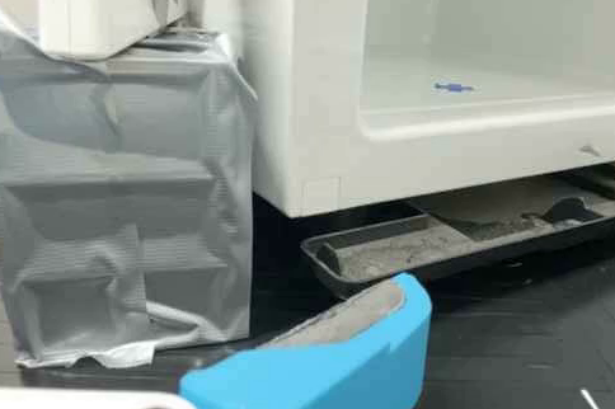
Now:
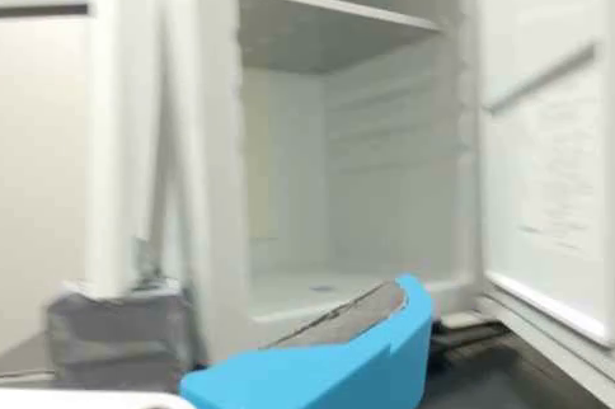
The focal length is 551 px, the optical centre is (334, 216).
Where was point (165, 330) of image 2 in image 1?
[206, 138]
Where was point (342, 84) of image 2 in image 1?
out of view
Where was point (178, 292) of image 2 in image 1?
[230, 63]
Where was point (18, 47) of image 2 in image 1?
out of view
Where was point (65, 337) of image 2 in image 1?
out of view
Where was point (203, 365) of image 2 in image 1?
[270, 202]
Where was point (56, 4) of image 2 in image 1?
out of view
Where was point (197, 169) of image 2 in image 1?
out of view
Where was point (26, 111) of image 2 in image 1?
out of view
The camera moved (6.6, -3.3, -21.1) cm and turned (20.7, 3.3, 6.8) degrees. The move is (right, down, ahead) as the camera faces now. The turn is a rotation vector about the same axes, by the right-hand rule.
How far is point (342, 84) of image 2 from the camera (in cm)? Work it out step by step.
Same point in image 1: out of view, so can't triangulate
Depth by eye ≈ 79.6 cm
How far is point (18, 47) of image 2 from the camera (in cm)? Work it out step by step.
Same point in image 1: out of view, so can't triangulate
Depth by eye ≈ 111.8 cm
